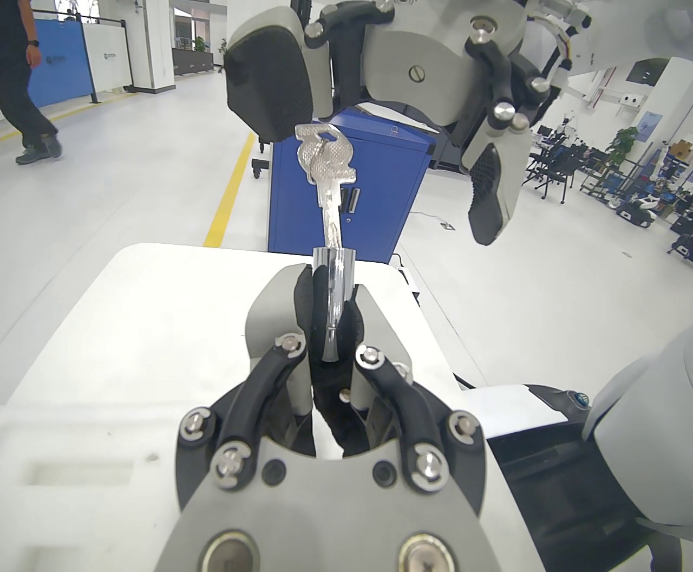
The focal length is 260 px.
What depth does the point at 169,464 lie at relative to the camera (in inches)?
9.31

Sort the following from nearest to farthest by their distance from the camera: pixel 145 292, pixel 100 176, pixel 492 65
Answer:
1. pixel 492 65
2. pixel 145 292
3. pixel 100 176

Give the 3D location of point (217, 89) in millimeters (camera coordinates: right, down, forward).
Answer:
(-2539, -4474, 5524)

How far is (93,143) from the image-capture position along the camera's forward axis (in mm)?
2428

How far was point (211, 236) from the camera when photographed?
1637mm

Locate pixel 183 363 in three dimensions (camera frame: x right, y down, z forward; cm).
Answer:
(-20.2, 9.9, 34.8)

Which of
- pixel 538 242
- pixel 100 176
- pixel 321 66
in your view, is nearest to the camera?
pixel 321 66

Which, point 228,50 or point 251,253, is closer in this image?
point 228,50

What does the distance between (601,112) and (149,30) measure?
865.6 centimetres

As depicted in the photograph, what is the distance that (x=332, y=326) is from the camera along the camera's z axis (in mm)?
107

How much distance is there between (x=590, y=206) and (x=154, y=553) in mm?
6797

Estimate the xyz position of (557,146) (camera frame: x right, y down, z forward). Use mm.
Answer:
(4236, -2699, 4537)

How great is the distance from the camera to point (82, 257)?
1.28m

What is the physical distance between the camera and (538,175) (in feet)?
15.62

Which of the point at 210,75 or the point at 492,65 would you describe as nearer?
the point at 492,65

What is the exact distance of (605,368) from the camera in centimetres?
151.5

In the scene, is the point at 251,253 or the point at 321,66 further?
the point at 251,253

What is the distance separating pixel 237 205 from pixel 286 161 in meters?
1.21

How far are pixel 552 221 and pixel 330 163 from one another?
4.62m

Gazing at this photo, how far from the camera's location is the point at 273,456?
0.06 metres

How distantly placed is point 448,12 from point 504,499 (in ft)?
1.47

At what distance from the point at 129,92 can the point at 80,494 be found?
6723mm

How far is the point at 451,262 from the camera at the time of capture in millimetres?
2076
